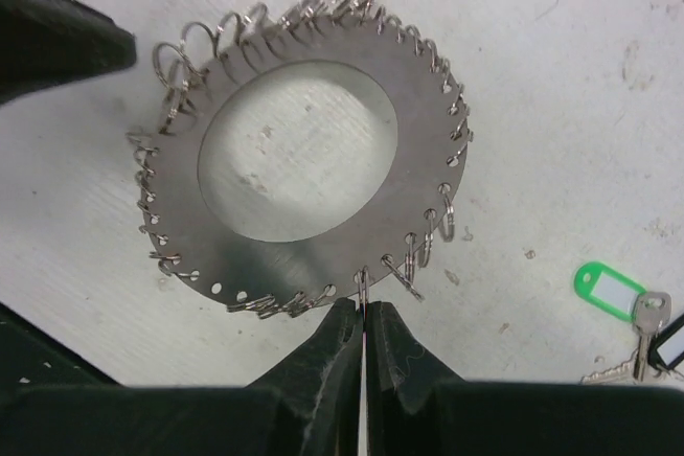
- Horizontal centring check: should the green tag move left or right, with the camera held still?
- Left
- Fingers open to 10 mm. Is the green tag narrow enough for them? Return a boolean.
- False
